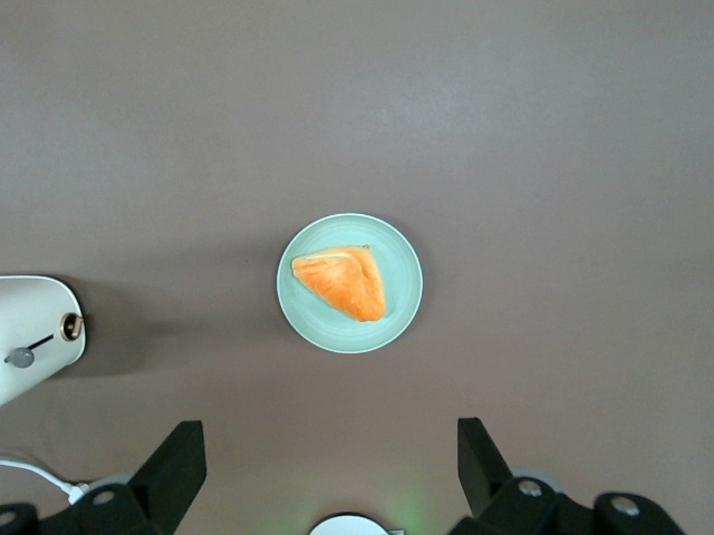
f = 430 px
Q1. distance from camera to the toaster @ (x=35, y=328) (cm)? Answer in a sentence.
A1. In camera coordinates, the toaster @ (x=35, y=328) has a depth of 52.2 centimeters.

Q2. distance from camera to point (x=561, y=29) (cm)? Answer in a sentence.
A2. In camera coordinates, point (x=561, y=29) has a depth of 54.1 centimeters.

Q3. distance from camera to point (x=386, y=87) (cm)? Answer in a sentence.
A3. In camera coordinates, point (x=386, y=87) has a depth of 55.6 centimeters.

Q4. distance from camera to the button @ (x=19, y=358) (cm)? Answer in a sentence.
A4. In camera coordinates, the button @ (x=19, y=358) has a depth of 47.8 centimeters.

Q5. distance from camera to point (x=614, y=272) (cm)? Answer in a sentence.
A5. In camera coordinates, point (x=614, y=272) has a depth of 61.4 centimeters.

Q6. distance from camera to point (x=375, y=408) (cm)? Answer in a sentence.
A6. In camera coordinates, point (x=375, y=408) has a depth of 65.8 centimeters.

